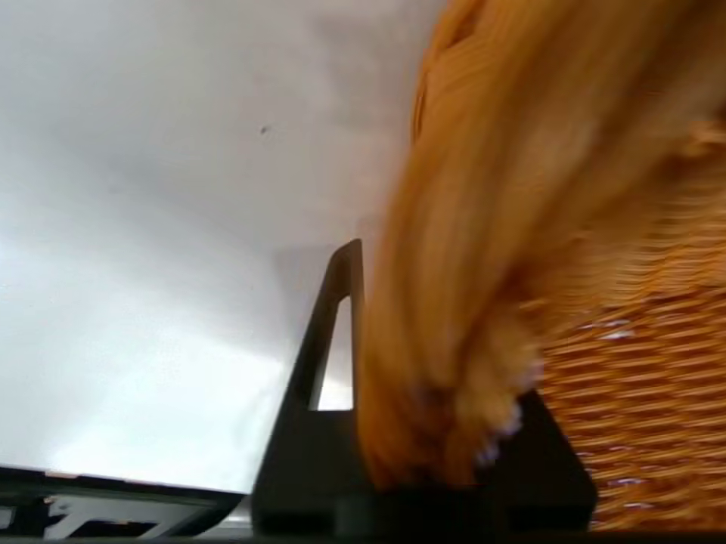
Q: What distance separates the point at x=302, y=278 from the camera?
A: 0.167 m
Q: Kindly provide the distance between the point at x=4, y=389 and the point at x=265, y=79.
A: 0.164 m
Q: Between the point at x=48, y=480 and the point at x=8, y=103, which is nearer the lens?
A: the point at x=8, y=103
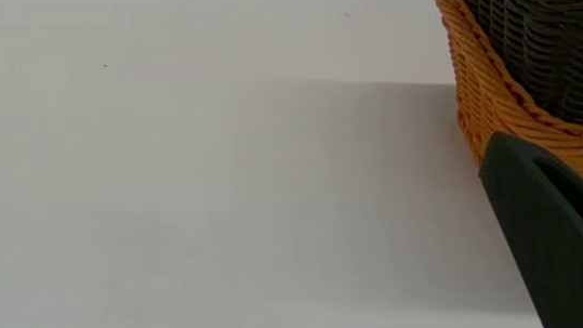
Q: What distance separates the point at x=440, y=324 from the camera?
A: 0.365 m
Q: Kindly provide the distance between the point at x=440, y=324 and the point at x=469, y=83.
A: 0.151 m
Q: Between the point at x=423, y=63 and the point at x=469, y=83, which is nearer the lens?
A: the point at x=469, y=83
